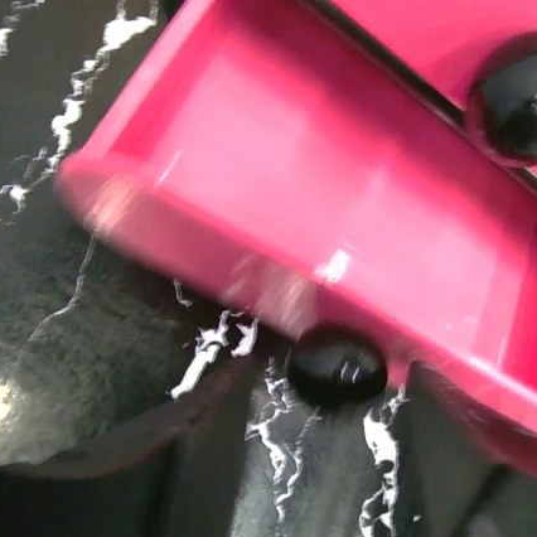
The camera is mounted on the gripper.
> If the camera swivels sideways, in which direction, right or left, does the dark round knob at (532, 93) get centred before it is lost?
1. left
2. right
2. right
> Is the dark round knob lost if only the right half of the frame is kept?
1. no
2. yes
1. no
